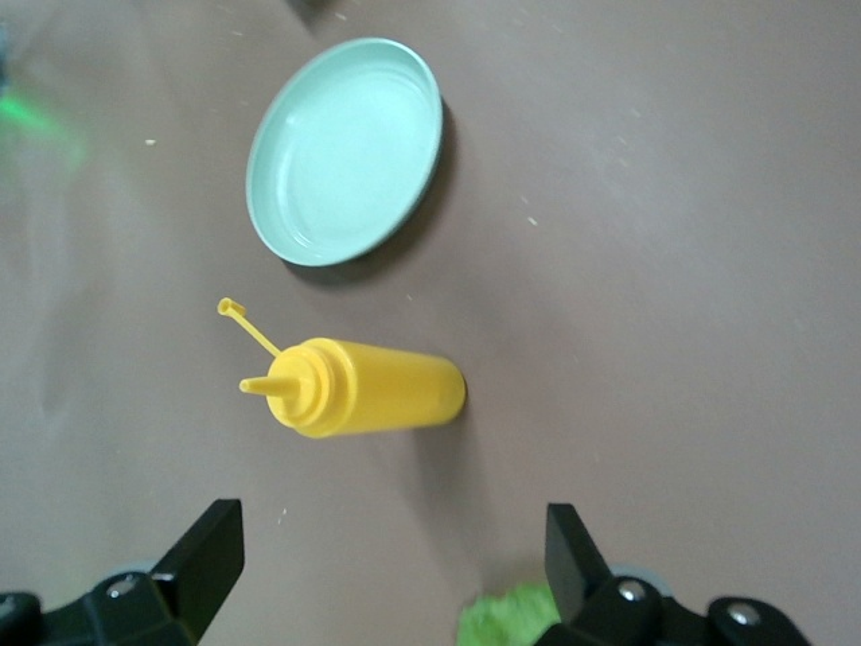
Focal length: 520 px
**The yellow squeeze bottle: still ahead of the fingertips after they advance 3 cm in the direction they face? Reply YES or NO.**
YES

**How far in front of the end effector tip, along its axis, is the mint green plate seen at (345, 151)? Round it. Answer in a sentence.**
The mint green plate is 31 cm ahead.

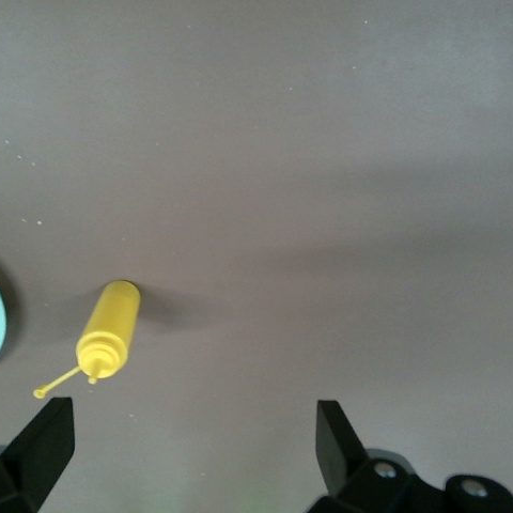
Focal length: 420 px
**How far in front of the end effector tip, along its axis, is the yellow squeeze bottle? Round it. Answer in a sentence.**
The yellow squeeze bottle is 22 cm ahead.

